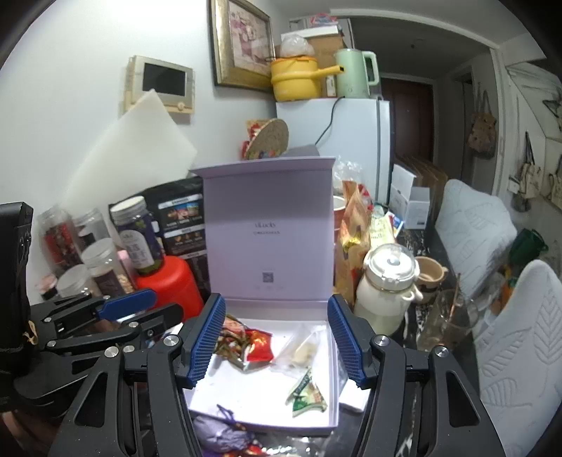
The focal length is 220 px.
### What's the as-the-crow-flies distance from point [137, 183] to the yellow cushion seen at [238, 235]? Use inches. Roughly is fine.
This photo doesn't show any yellow cushion.

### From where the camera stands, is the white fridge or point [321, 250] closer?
Point [321, 250] is closer.

